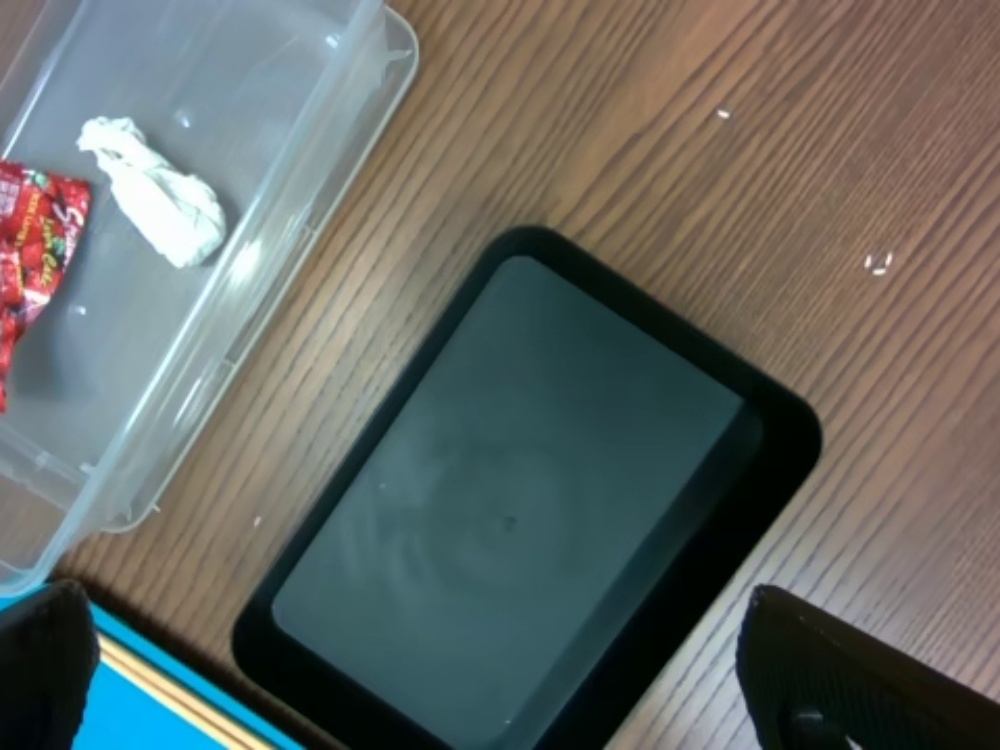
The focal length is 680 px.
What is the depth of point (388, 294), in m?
0.365
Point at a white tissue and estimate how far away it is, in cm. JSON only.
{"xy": [165, 198], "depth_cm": 32.9}
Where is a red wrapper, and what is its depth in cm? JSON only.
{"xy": [13, 209], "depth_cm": 34.8}
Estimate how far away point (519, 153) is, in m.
0.355
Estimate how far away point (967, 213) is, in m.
0.340
